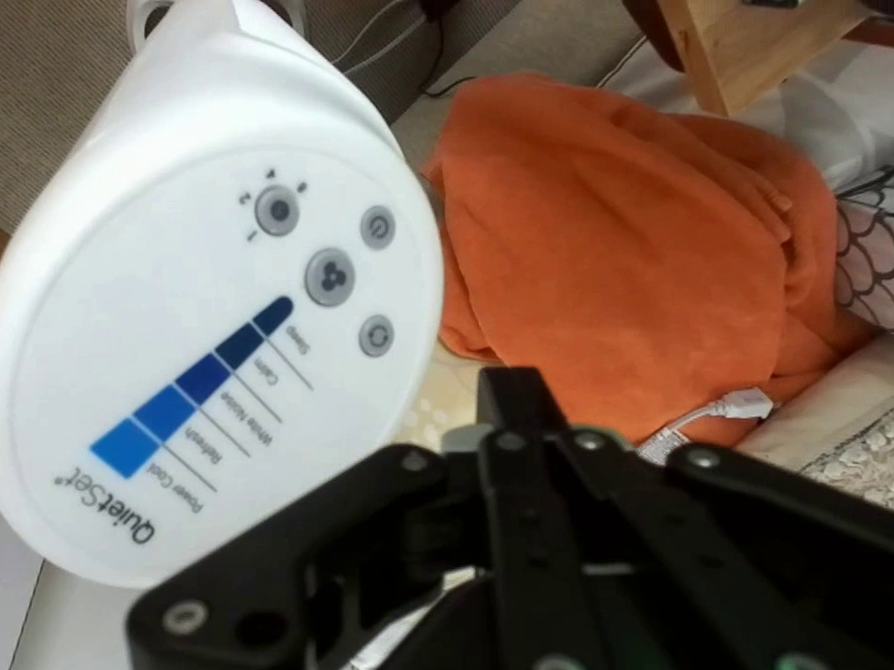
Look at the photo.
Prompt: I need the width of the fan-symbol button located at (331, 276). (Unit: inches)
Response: I'd put it at 0.6 in.

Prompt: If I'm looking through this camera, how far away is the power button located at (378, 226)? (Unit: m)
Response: Approximately 0.196 m.

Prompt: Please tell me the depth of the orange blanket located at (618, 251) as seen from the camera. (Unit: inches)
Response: 20.6 in or so.

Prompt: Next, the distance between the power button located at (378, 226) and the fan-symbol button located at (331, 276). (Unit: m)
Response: Straight line: 0.021 m.

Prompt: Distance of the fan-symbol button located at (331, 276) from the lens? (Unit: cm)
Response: Looks like 18.9 cm.

